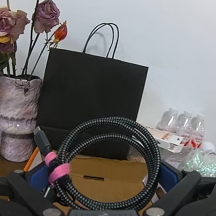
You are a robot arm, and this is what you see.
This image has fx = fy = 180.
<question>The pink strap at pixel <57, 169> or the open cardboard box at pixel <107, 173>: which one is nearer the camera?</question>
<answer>the pink strap</answer>
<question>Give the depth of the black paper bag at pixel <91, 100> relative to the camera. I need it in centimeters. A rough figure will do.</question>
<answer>approximately 44 centimeters</answer>
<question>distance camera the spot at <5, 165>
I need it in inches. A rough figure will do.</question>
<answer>approximately 16 inches</answer>
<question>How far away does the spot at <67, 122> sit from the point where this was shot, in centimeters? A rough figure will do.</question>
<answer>approximately 44 centimeters</answer>
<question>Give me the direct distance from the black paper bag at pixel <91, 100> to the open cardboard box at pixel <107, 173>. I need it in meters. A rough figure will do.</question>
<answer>approximately 0.21 meters</answer>
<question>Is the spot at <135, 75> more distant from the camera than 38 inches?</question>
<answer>no</answer>
